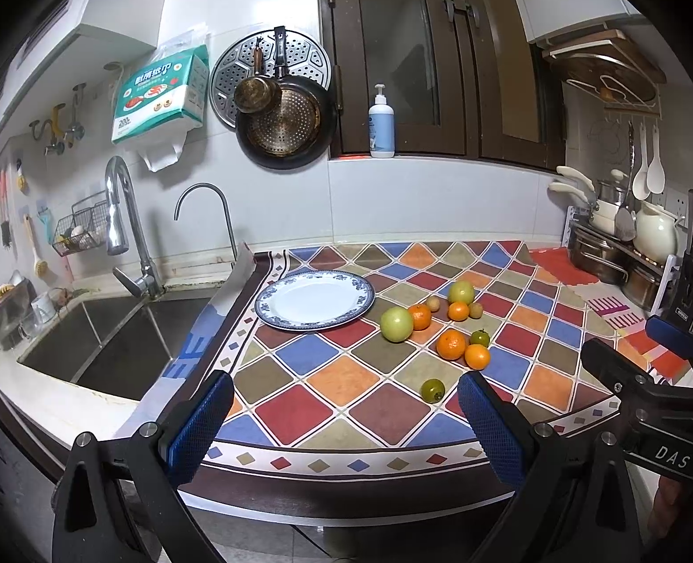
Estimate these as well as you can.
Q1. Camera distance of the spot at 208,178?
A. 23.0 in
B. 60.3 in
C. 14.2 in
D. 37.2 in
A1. A

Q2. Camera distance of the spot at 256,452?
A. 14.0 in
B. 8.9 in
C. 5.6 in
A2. B

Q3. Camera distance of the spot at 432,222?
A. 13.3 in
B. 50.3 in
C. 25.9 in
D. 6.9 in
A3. C

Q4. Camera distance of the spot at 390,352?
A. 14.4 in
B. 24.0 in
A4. A

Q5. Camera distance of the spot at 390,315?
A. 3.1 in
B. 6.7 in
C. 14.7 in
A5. C

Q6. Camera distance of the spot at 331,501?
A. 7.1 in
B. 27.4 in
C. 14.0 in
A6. A

